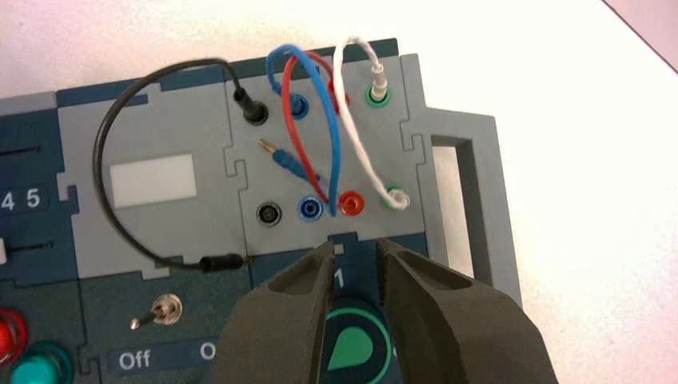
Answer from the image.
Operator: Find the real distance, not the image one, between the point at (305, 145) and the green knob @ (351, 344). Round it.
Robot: Close to 11 cm.
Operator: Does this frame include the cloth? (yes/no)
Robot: No.
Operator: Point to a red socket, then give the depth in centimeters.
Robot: (351, 202), 18 cm
